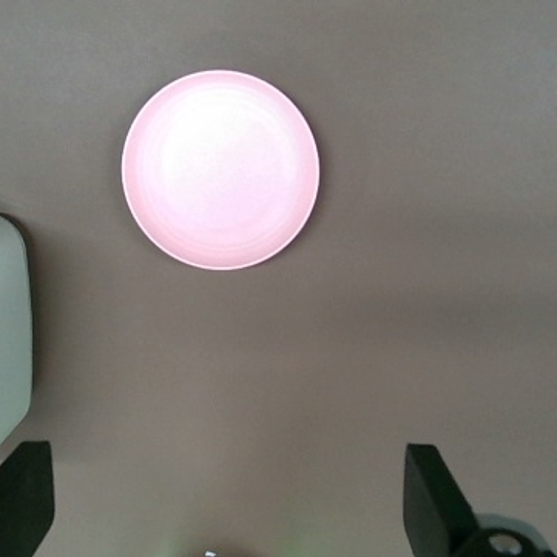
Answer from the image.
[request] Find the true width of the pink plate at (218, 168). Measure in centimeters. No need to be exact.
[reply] 20 centimeters
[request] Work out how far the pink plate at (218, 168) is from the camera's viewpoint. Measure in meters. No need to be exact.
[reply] 0.62 meters
